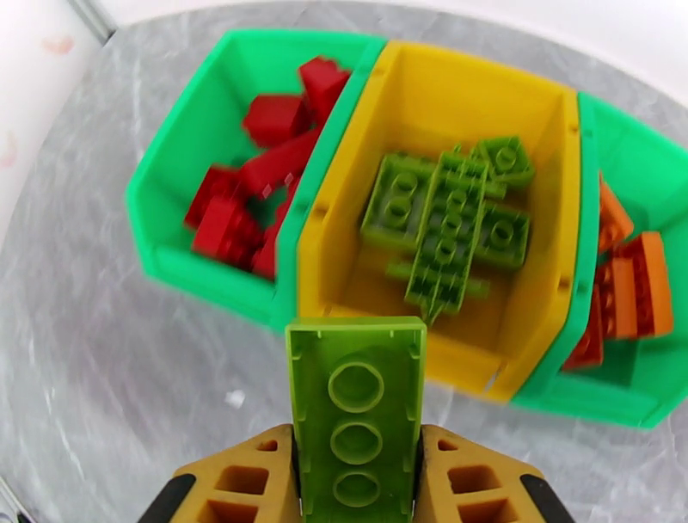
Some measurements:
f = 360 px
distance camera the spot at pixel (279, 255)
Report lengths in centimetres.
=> ~16.3cm
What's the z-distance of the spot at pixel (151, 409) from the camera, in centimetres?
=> ~22.3cm
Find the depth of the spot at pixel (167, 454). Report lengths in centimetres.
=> ~21.3cm
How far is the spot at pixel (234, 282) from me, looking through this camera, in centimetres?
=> ~19.3cm
